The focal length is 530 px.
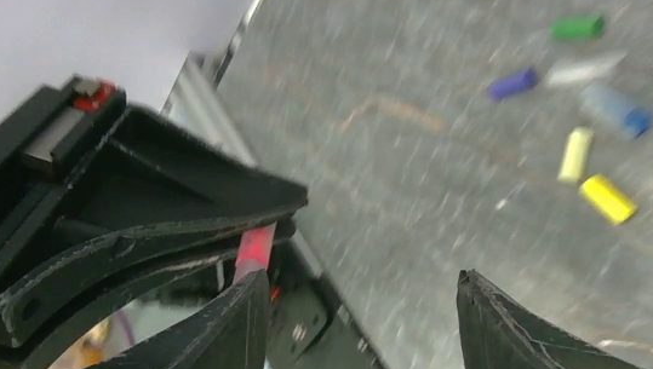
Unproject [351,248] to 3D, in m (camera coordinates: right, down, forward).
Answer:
(0.023, 0.056, 0.453)

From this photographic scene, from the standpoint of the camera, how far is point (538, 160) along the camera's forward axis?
1.110ft

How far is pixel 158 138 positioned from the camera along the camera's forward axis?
222 mm

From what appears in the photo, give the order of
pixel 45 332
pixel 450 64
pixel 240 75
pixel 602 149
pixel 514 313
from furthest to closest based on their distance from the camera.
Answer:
pixel 240 75
pixel 450 64
pixel 602 149
pixel 45 332
pixel 514 313

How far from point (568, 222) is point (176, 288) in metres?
0.28

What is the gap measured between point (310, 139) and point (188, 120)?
9.03 inches

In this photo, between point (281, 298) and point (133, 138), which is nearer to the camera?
point (133, 138)

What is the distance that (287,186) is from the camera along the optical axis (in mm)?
230

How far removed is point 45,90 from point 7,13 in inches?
18.03

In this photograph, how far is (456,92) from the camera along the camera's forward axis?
39.3 centimetres

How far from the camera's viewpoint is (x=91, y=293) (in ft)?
0.59

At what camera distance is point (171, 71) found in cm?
69.9

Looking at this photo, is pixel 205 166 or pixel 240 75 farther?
pixel 240 75

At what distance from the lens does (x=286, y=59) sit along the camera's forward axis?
0.55 meters

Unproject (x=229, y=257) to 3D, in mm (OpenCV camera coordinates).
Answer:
(-39, 30, 217)

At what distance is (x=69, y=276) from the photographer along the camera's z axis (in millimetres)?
164

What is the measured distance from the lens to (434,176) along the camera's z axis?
39.8 centimetres

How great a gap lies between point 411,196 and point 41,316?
29.5cm

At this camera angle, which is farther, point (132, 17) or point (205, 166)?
point (132, 17)

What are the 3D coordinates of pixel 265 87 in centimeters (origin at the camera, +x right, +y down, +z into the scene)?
(-6.2, -10.1, 57.0)

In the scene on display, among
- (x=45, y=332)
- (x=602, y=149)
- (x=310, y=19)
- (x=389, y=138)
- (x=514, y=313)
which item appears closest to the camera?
(x=514, y=313)

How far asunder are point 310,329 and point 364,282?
7.2 cm

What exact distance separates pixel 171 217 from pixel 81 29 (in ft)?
1.64
